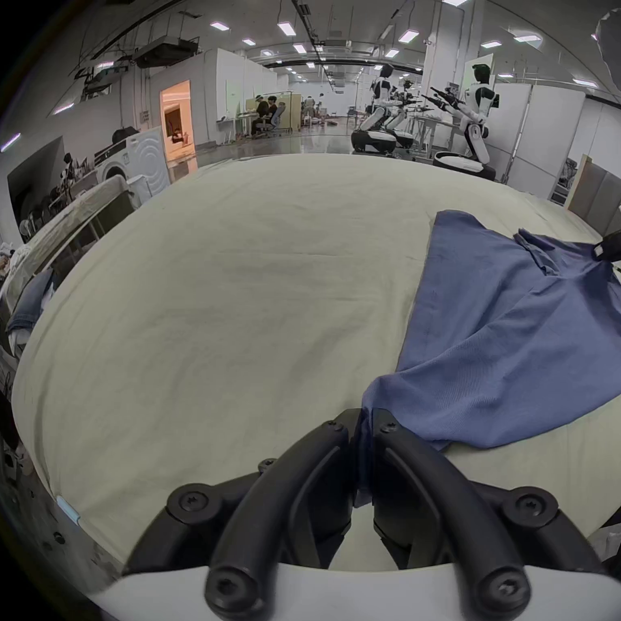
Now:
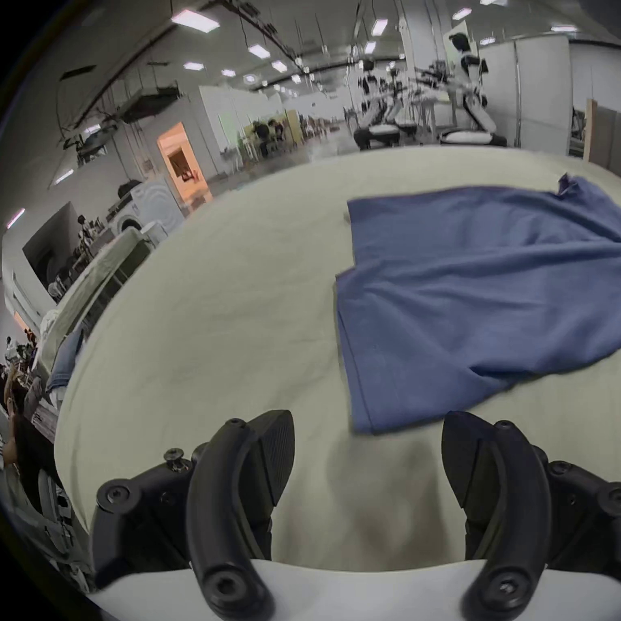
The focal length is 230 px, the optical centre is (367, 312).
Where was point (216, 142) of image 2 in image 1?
[216, 108]
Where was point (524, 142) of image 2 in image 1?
[511, 179]
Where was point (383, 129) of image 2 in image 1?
[381, 136]
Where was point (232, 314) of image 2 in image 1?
[262, 269]
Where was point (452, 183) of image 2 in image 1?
[446, 205]
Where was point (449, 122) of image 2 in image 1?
[445, 144]
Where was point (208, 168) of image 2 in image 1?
[200, 134]
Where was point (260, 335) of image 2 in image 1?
[295, 288]
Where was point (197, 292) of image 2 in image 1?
[215, 245]
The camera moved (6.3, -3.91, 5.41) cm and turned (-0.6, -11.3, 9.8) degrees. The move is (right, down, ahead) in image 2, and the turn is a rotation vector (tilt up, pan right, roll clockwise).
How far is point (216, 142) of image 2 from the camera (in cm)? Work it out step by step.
In image 1: (216, 108)
Lens distortion: too large to triangulate
Depth ≈ 424.9 cm
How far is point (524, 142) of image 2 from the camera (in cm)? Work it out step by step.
In image 1: (511, 179)
Lens distortion: too large to triangulate
Depth ≈ 208.9 cm
